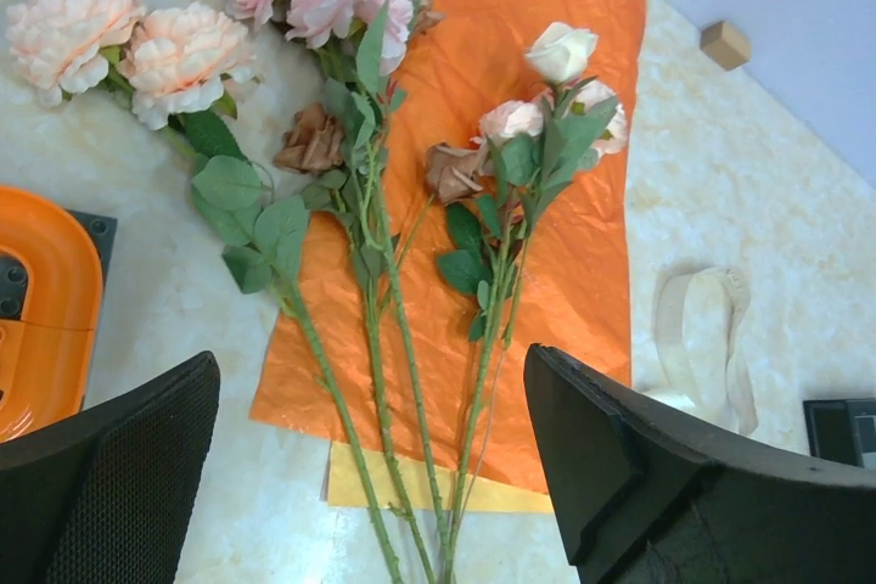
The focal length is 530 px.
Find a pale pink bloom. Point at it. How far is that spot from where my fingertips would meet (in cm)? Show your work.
Where the fingertips would meet: pixel (378, 360), depth ≈ 14.9 cm
Pale pink bloom: pixel (189, 51), depth ≈ 26.7 cm
Ahead = object depth - fingertip depth = 26.7 - 14.9 = 11.8 cm
Right of the fingertips ≈ -9.7 cm
Down from the fingertips ≈ -14.2 cm
Total distance = √(ahead² + right² + down²) = √(11.8² + (-9.7)² + (-14.2)²) = 20.9 cm
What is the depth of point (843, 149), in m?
0.680
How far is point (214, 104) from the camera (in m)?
0.294
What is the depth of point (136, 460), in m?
0.097
